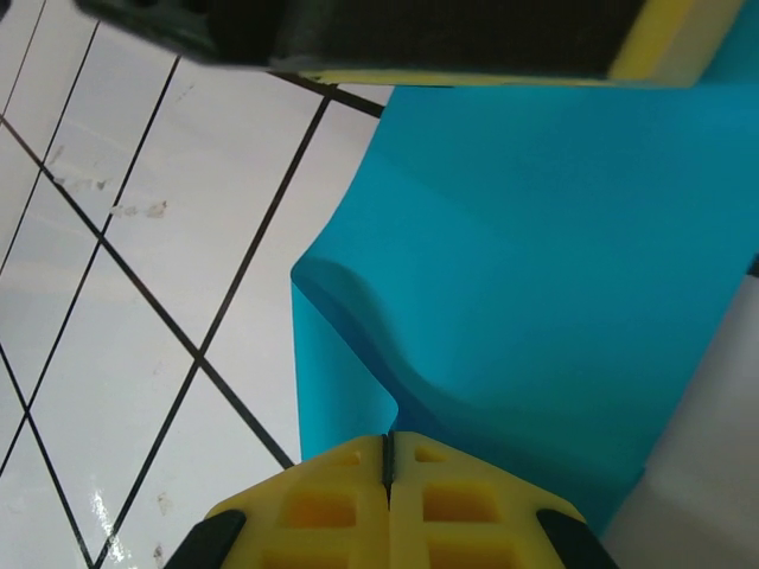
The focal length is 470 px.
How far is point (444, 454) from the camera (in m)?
0.08
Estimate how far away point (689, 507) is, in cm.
8.1
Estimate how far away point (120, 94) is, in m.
0.23
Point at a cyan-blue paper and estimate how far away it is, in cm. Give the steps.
Position in the image: (515, 287)
Endpoints: (351, 186), (739, 280)
Size in the image = √((739 − 351)² + (280 − 186)²) = 399 px
Real size ≈ 9.3 cm
Depth = focal length × real size ÷ size in the image = 470 × 9.3 ÷ 399 = 11.0 cm
